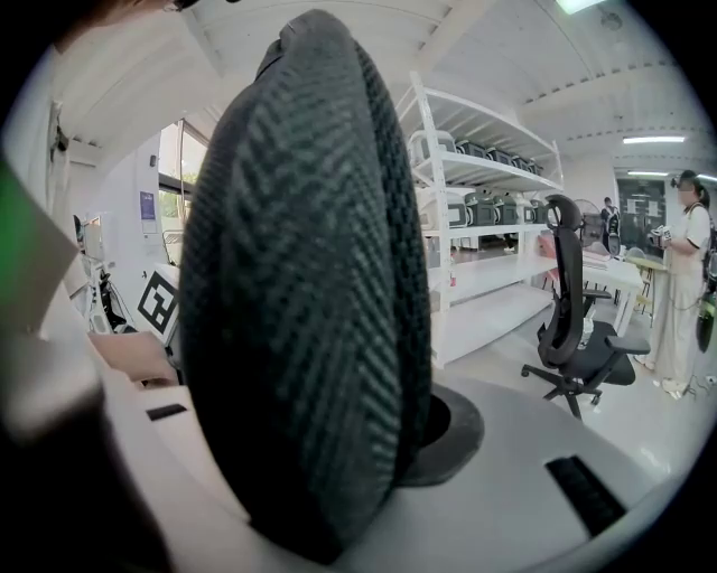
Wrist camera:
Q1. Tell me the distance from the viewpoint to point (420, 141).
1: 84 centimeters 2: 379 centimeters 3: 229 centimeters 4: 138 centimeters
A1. 1

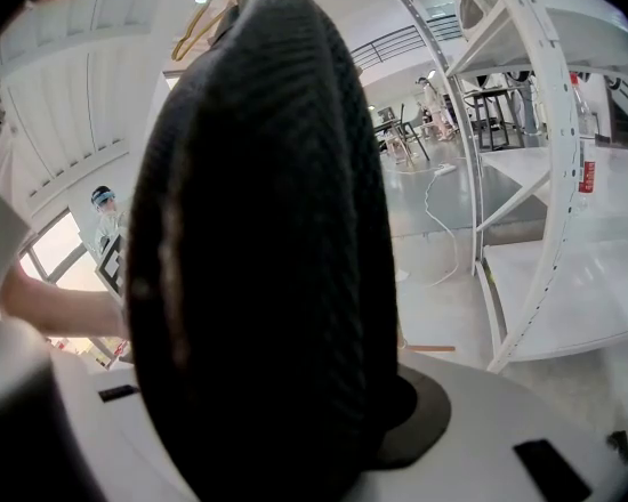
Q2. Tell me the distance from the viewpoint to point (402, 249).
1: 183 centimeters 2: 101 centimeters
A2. 2

